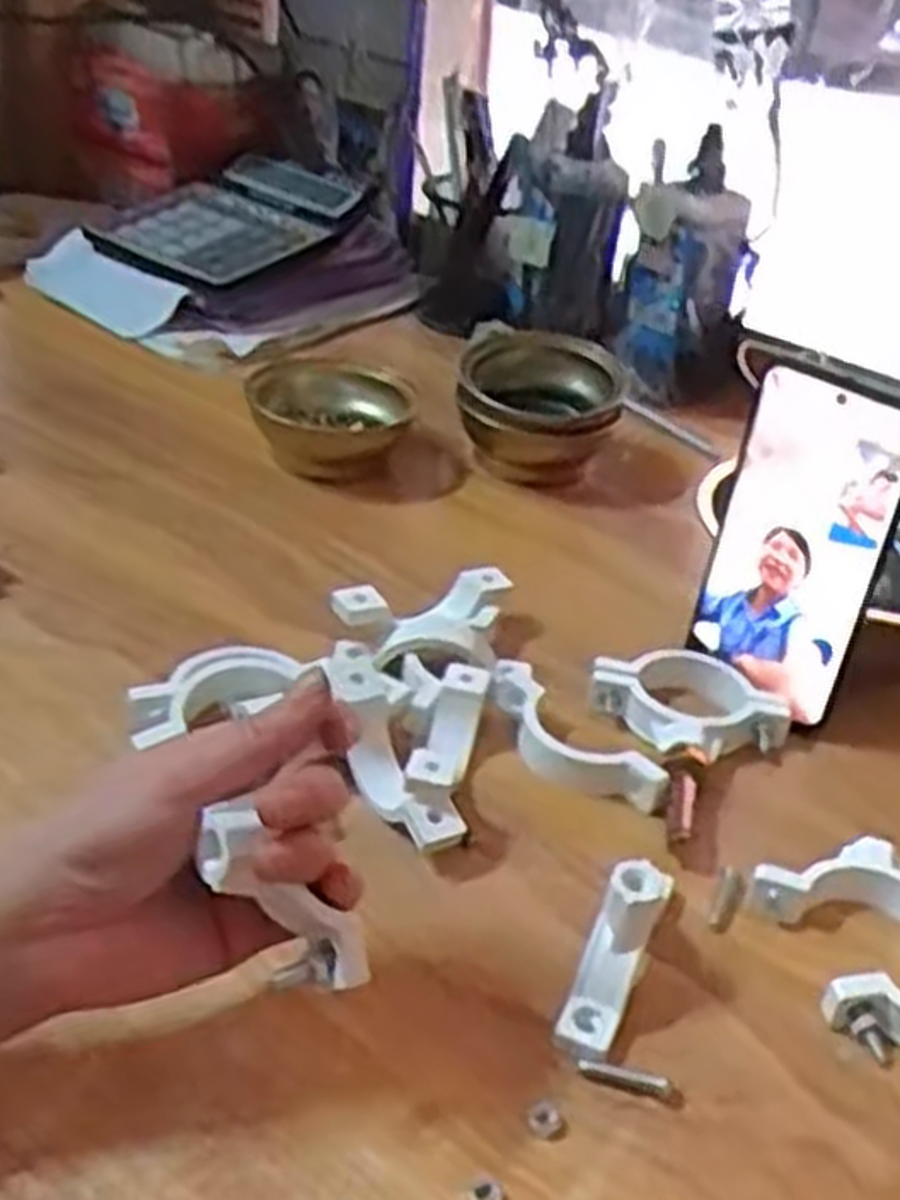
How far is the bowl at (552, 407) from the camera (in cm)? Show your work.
Edges: (454, 400), (626, 400)
Physical size ≈ 10.3 cm
Size in the image = 626 - 454 = 172 px
Focal length ≈ 1310 px
Depth = focal length · physical size / size in the image = 1310 · 10.3 / 172 = 78.4 cm
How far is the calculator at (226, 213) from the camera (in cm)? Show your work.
Edges: (86, 233), (366, 189)
Physical size ≈ 20.6 cm
Size in the image = √((366 - 86)² + (233 - 189)²) = 283 px
Depth = focal length · physical size / size in the image = 1310 · 20.6 / 283 = 95.4 cm
